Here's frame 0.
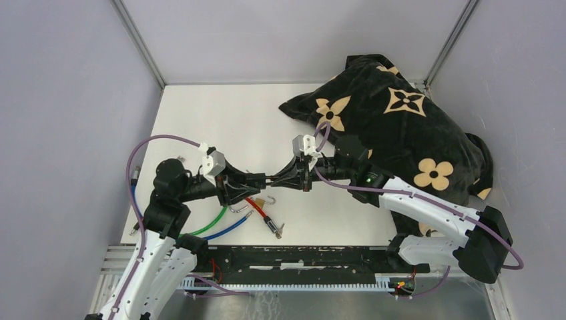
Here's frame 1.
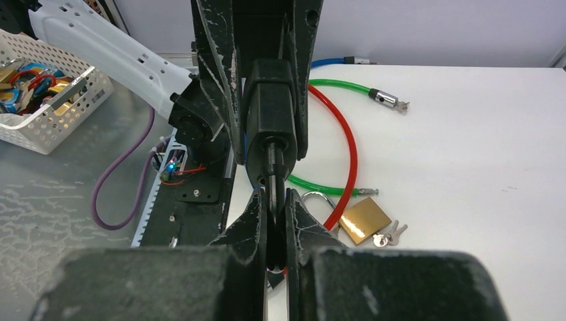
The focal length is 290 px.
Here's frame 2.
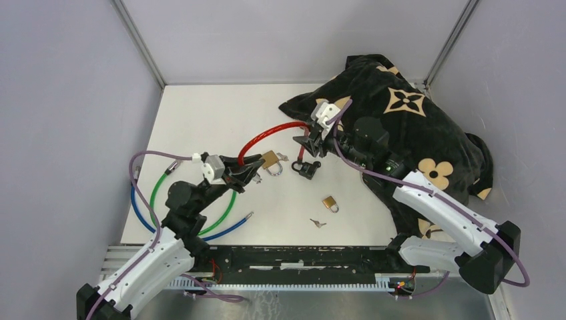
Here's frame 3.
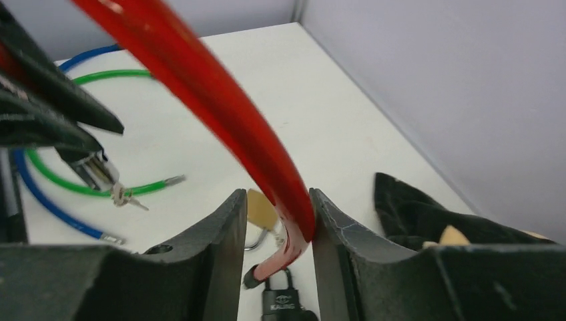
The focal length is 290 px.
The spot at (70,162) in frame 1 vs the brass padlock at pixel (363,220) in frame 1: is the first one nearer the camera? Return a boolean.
false
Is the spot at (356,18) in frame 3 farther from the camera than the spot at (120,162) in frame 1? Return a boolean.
true
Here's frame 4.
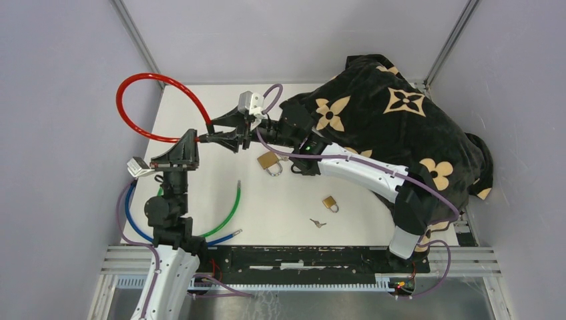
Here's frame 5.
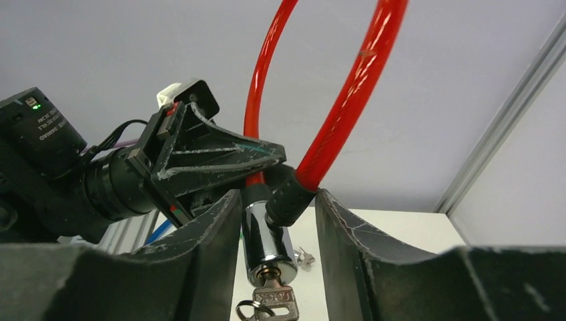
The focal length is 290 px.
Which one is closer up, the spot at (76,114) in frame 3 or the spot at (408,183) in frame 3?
the spot at (76,114) in frame 3
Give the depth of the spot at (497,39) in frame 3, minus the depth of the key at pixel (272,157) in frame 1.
345 mm
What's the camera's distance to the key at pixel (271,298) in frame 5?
around 117 mm
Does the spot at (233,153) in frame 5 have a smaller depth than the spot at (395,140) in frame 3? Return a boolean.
true
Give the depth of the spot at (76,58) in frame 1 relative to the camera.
around 595 mm
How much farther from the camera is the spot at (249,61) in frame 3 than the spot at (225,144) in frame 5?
493 mm
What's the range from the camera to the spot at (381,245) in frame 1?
around 412 mm
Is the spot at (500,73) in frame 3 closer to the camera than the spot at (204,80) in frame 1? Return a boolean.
false
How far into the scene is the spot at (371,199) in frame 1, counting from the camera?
around 444 mm
